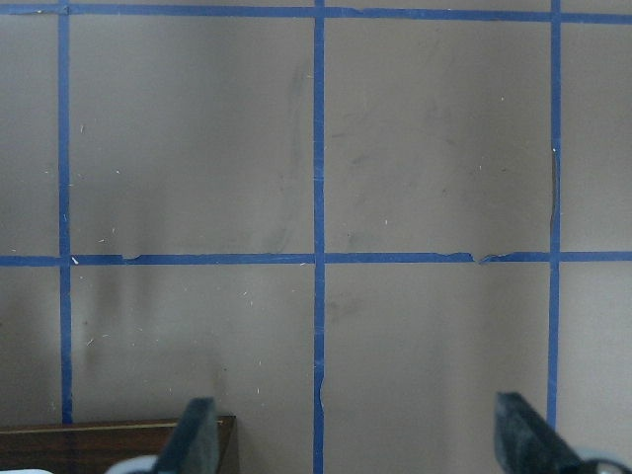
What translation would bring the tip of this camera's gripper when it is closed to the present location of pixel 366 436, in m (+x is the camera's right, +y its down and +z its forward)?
(0.038, 0.140, 0.298)

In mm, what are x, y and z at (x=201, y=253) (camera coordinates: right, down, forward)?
(-111, 14, 444)

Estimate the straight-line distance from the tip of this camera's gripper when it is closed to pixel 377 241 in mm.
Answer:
301

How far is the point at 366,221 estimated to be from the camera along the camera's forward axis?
0.451 m

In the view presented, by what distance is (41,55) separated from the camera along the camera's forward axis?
430 mm

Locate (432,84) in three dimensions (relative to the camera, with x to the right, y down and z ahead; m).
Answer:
(0.113, -0.152, 0.450)

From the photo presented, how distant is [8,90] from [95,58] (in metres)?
0.087

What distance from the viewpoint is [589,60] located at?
45.6 cm

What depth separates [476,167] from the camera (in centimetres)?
45.5

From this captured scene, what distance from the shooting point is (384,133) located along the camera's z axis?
1.473ft

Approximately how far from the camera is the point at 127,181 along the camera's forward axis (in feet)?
1.438

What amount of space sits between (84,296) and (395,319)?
30.3cm

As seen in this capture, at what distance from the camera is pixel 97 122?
0.435 m

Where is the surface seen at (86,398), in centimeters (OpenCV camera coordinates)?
(-22.3, 15.5, 44.2)

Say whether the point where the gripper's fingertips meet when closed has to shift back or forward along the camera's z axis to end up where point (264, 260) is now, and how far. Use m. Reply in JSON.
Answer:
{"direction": "forward", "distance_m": 0.287}

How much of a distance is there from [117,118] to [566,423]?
0.541m

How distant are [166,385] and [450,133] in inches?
14.65

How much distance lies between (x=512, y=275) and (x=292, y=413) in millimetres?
259

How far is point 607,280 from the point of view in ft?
1.528

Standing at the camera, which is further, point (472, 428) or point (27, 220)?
point (472, 428)

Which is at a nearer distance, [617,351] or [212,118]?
[212,118]

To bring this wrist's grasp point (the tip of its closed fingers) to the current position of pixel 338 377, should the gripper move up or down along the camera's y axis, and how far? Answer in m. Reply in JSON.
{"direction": "down", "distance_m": 0.080}

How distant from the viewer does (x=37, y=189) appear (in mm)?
434

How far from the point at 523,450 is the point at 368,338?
33.3 centimetres
